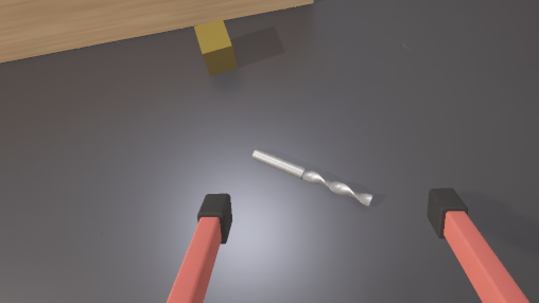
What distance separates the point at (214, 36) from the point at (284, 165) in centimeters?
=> about 9.6 centimeters
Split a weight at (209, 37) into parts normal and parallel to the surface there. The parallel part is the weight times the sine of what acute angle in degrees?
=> about 0 degrees
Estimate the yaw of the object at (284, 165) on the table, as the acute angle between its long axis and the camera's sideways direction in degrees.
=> about 27 degrees
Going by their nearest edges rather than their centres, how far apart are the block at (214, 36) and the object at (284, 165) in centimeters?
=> about 6.5 centimeters
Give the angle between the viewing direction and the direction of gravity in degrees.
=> about 29 degrees
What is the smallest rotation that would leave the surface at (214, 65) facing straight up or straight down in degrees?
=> about 90 degrees
